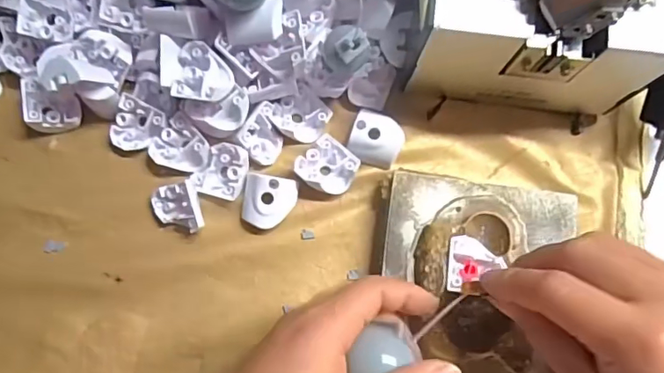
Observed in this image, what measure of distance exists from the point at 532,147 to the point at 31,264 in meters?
0.315

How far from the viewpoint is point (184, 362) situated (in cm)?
28.3

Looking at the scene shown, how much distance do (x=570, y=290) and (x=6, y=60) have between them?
0.341m

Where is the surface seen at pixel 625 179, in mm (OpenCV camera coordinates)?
(177, -3, 331)

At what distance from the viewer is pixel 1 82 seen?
0.325 metres

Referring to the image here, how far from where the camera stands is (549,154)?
0.329 metres

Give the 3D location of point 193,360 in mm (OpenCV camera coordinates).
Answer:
(-82, 102, 285)

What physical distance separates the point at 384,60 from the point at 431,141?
0.189ft

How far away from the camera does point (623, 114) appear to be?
343 millimetres

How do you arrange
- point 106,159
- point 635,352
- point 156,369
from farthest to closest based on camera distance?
point 106,159
point 156,369
point 635,352

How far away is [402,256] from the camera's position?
11.24 inches

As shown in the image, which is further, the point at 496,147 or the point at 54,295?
the point at 496,147

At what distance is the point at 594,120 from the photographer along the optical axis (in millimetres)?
341

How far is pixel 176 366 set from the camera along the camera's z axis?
0.282 m

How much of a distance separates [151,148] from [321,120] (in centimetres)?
10.6

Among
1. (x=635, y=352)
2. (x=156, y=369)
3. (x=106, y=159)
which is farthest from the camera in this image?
(x=106, y=159)

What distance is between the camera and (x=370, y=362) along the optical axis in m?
0.224

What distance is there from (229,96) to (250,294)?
116 mm

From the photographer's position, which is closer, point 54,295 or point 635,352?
point 635,352

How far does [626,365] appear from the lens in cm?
18.8

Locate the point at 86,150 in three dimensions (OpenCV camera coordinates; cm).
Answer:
(-15.7, -2.2, 31.6)

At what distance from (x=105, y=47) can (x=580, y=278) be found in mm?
281
